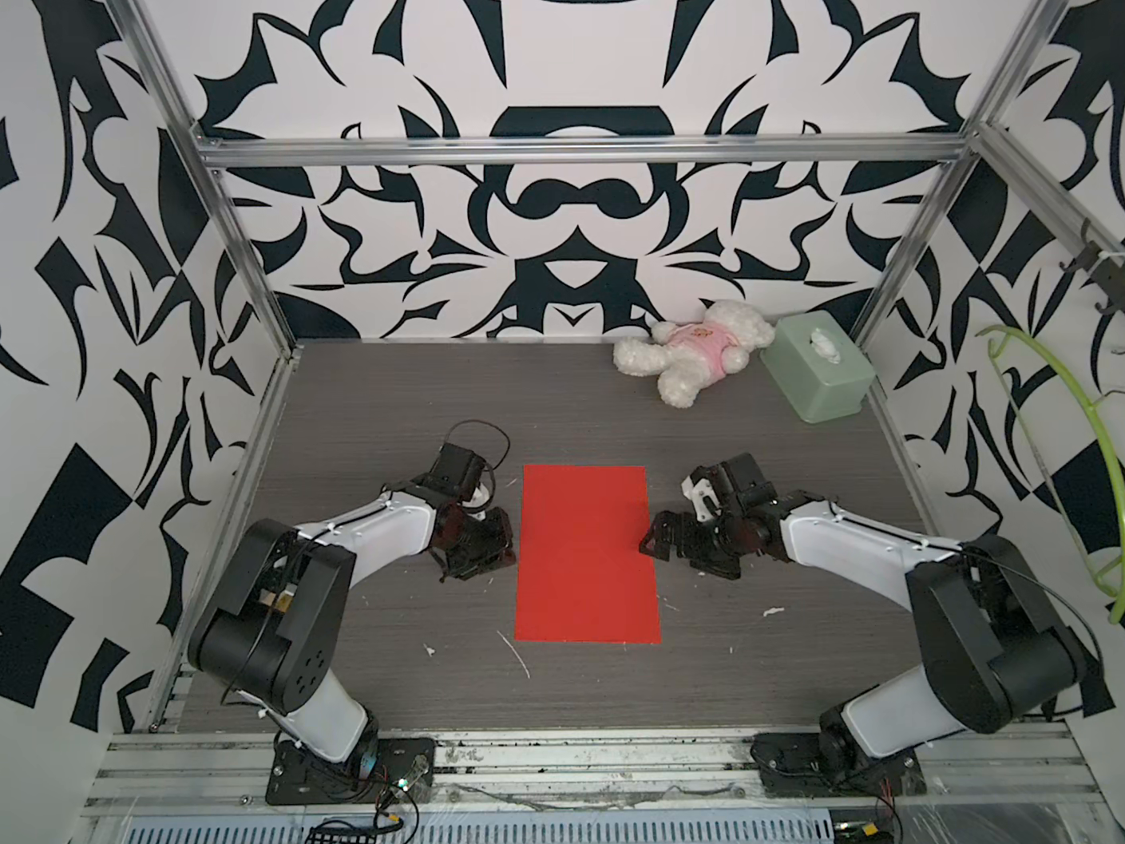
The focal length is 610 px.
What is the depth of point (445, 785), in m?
0.744
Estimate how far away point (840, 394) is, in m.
1.073
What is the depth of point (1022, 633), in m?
0.473
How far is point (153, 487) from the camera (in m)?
0.869
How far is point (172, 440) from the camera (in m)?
0.910
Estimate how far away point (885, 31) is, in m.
0.827
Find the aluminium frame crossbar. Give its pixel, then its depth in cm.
(936, 148), 94.5 cm
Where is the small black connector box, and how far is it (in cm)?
(857, 842), 73.0 cm
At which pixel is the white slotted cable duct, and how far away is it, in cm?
(502, 834), 71.7 cm
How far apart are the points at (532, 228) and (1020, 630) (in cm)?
86.5
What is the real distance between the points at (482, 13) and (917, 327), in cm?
88.9
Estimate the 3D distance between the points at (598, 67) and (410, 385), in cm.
66.2
